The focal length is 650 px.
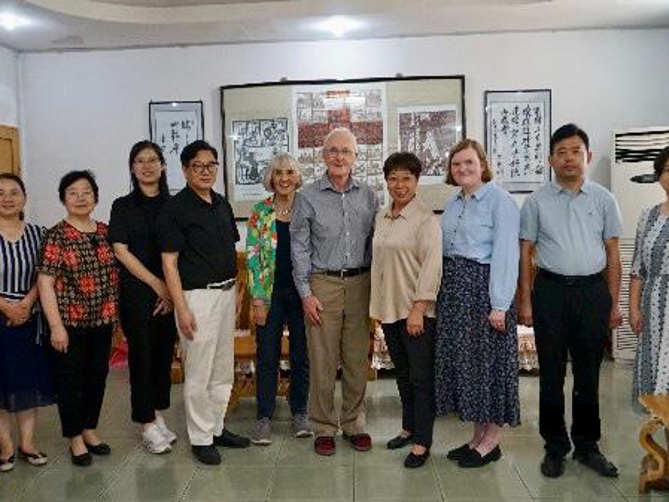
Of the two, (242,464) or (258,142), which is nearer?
(242,464)

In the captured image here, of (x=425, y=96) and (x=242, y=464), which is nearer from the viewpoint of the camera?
(x=242, y=464)

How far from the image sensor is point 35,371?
288 centimetres

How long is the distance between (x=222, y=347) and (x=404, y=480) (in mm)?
1015

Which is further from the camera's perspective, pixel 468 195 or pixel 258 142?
pixel 258 142

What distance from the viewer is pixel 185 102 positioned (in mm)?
5176

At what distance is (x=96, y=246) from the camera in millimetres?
2908

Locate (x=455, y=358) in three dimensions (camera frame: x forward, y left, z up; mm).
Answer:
(2765, -511, -454)

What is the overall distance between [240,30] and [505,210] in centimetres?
292

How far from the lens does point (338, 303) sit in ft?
9.67

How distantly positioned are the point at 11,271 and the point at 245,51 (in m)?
2.95

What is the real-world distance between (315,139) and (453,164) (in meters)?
2.54

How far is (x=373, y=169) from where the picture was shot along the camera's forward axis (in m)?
5.14

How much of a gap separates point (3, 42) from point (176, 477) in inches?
146

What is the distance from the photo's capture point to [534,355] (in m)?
4.39

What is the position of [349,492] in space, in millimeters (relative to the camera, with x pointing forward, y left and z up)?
(2682, -61, -995)

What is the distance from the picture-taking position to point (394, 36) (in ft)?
16.6

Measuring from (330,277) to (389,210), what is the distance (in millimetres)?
405

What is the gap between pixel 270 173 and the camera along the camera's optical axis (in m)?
3.14

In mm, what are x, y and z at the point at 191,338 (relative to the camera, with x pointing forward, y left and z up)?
(2931, 648, -398)

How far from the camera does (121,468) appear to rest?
116 inches
